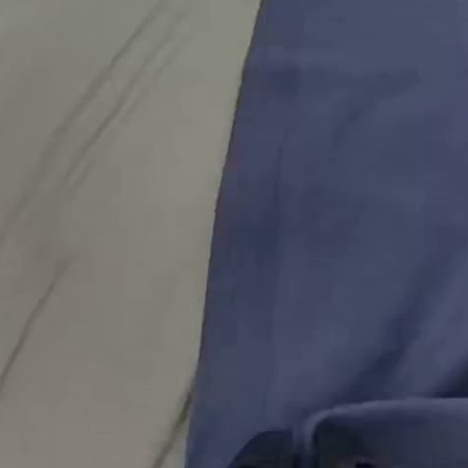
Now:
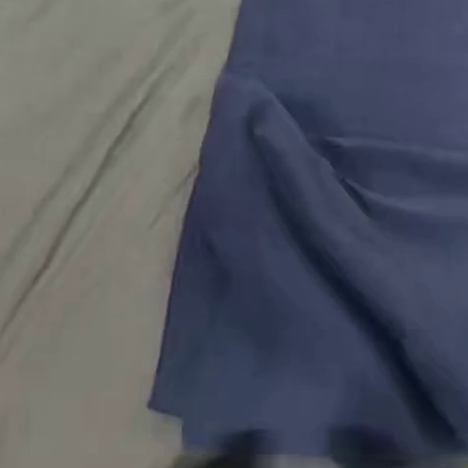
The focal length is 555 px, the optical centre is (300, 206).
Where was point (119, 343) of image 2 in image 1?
[184, 175]
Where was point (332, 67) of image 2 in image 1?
out of view
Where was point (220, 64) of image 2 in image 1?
out of view
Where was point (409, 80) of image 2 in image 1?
out of view
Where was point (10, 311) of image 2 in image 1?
[77, 155]
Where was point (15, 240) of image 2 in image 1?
[82, 98]
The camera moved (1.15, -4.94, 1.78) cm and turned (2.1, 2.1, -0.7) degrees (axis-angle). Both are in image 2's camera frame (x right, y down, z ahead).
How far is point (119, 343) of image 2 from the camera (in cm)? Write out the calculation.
In image 1: (184, 175)
Lens distortion: too large to triangulate
Depth by eye ≈ 17.3 cm
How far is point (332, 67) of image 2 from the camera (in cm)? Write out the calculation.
In image 1: out of view, so can't triangulate
Depth by eye ≈ 24.8 cm
